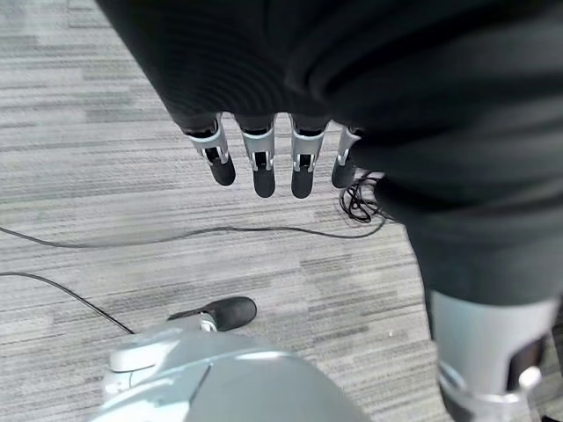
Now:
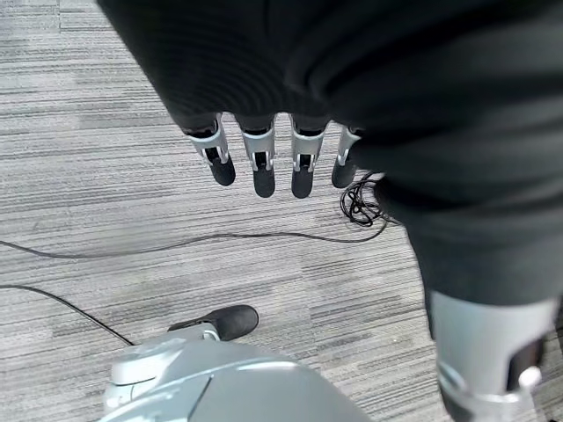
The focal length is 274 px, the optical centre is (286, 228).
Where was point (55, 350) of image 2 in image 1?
[56, 336]
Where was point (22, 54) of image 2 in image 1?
[31, 50]
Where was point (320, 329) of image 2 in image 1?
[317, 321]
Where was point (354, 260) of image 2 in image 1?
[353, 256]
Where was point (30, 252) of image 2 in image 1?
[33, 241]
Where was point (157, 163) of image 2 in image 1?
[161, 157]
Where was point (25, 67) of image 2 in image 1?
[34, 62]
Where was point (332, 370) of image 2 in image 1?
[328, 362]
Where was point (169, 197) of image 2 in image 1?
[171, 190]
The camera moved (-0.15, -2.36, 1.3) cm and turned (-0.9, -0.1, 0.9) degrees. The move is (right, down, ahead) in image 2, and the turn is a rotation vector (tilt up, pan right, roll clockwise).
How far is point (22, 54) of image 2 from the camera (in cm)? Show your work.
Same point in image 1: (31, 50)
Lens distortion: small
With the camera's turn undone = (31, 50) rotated by (0.9, 0.1, -0.9) degrees = (26, 48)
Parallax in y = 48 - 54 = -6 px, too small to triangulate
Depth by eye: about 62.3 cm
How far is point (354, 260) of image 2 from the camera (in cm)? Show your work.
Same point in image 1: (353, 256)
Lens distortion: small
With the camera's turn undone = (353, 256) rotated by (0.9, 0.1, -0.9) degrees = (354, 251)
Parallax in y = 251 - 260 = -9 px, too small to triangulate
Depth by eye: about 66.7 cm
